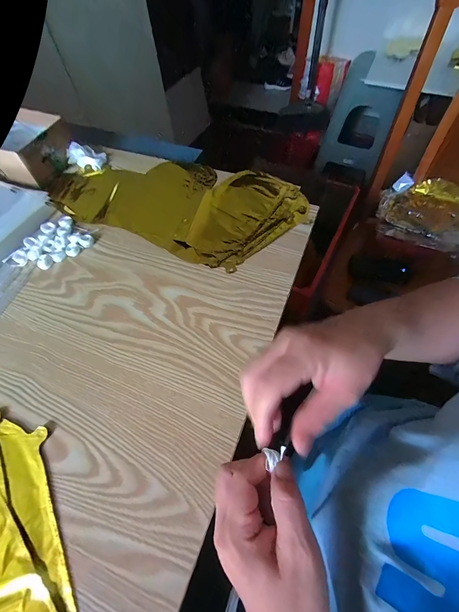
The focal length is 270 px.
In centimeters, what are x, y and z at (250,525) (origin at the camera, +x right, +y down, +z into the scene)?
(1.4, 14.8, 18.4)

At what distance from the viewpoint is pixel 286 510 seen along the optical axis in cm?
18.3

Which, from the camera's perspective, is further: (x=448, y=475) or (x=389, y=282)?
(x=389, y=282)

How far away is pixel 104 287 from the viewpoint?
396 mm

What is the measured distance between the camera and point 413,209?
81.0 centimetres

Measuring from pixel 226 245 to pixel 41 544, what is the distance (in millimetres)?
393

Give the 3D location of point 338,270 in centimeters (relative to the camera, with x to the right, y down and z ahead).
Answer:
(34.0, -11.2, 85.3)

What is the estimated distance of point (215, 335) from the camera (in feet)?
1.141

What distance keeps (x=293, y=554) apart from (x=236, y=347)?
0.198 meters

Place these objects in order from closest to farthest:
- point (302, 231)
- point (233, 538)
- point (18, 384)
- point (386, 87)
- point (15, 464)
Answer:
1. point (233, 538)
2. point (15, 464)
3. point (18, 384)
4. point (302, 231)
5. point (386, 87)

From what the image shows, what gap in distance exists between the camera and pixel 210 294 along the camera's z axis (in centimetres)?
38.1

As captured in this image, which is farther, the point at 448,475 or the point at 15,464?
the point at 15,464

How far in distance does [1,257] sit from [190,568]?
48.4 cm

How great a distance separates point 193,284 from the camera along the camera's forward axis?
392 millimetres

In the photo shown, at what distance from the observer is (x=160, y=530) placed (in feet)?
0.824

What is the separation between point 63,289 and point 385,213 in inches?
34.06

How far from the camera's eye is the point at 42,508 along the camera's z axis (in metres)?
0.265

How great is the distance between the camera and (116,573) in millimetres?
239

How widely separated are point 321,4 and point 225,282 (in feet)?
5.095

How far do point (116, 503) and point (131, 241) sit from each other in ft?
1.139

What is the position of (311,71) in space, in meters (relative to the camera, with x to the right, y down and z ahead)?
(0.464, -1.325, 1.545)

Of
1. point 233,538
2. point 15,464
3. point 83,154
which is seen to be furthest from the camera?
point 83,154

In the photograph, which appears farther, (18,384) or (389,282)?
(389,282)
